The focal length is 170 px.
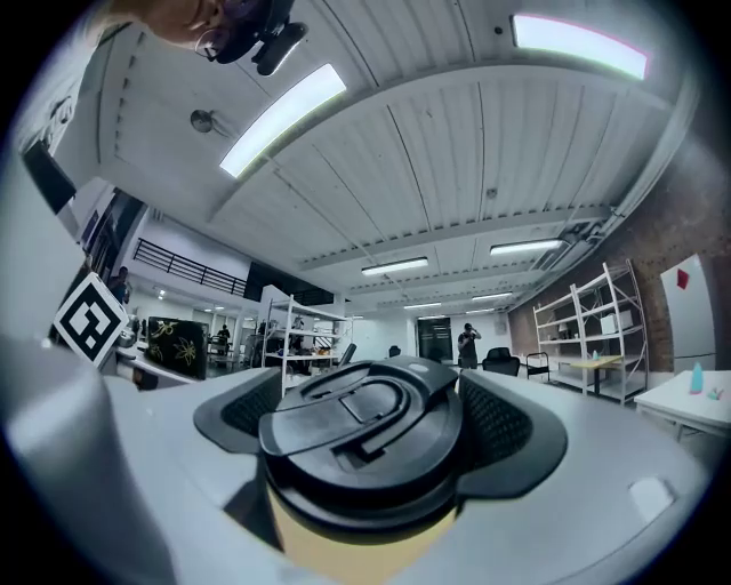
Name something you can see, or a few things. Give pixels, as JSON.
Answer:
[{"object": "lid", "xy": [363, 434]}]

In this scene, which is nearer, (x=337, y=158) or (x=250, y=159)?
(x=250, y=159)

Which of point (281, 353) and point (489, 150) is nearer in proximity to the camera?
point (489, 150)

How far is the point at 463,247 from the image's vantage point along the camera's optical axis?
2635 mm

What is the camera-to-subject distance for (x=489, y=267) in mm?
3298

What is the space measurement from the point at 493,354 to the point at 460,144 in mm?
2215

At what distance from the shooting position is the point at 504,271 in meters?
3.155

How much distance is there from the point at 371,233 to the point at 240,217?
1869mm

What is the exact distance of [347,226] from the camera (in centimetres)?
225.8

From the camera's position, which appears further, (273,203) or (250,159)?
(273,203)

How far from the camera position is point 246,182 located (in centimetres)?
126.3

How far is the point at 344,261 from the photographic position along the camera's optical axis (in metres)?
2.800

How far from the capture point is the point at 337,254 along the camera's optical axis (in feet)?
9.502

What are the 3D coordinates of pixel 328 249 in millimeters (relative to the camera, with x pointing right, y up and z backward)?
(-706, 697, -2811)

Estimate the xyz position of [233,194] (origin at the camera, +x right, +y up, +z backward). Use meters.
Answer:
(-1.424, 1.003, -1.382)

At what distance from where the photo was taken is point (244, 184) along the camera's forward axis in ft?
4.209

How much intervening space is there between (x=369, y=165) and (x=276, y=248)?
84.39 inches

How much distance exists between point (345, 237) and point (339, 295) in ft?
7.029
